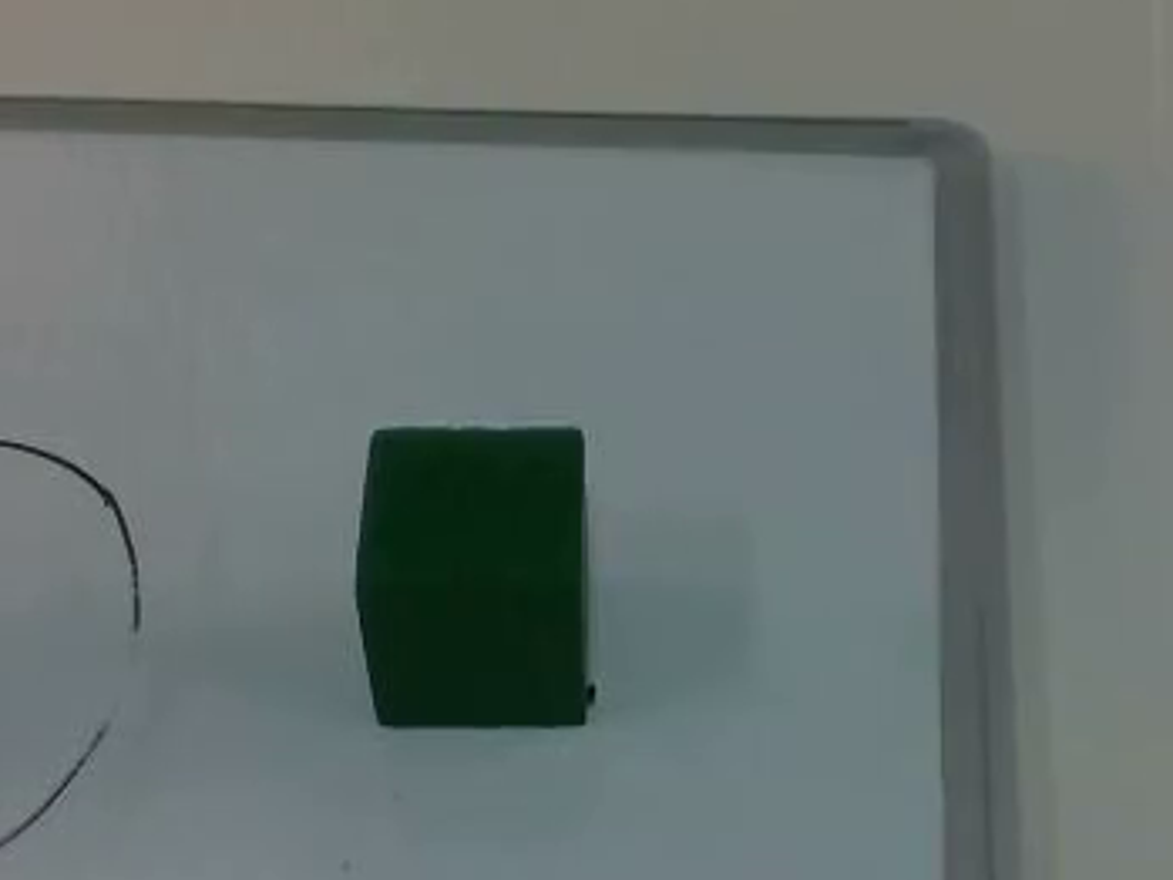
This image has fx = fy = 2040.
For my lab report, what is the width of the green cube in mm?
Around 48 millimeters across.
